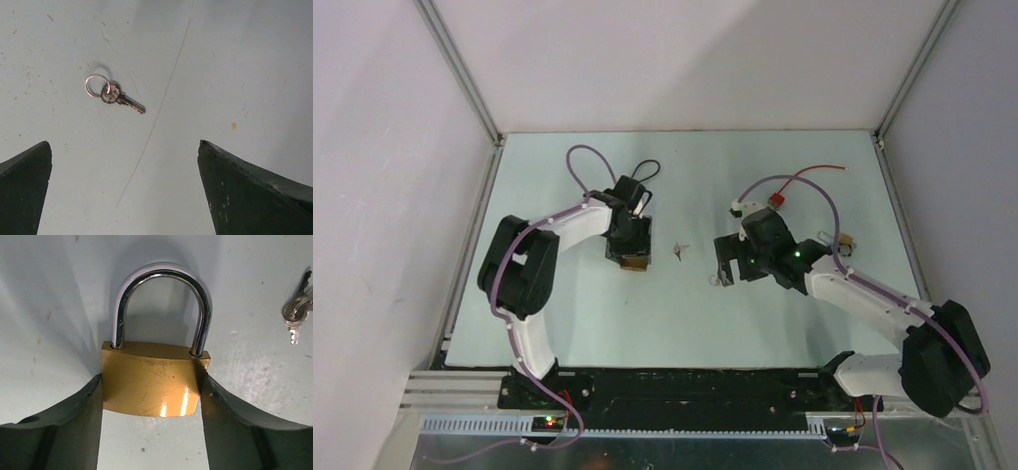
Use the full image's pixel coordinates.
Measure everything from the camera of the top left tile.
Roughly how far is the surface at x=211, y=89 from the surface at x=246, y=222 in the actual scene, in centimeters? Answer in a sentence. The actual distance between the surface at x=211, y=89 and the surface at x=246, y=222 is close to 14.4 centimetres.
Give me the range from the camera to the surface at x=260, y=179. [centimeters] Answer in a sentence. In camera coordinates, the surface at x=260, y=179 has a depth of 9.3 centimetres.
camera to the surface at x=5, y=25 distance pls
[centimeters] Answer in a sentence. Relative to the camera, the surface at x=5, y=25 sits at a depth of 21.7 centimetres.
How long would a straight line from the surface at x=190, y=129 to the surface at x=260, y=179 be, in centimeters? Answer in a sentence. Taking depth into account, the surface at x=190, y=129 and the surface at x=260, y=179 are 13.9 centimetres apart.
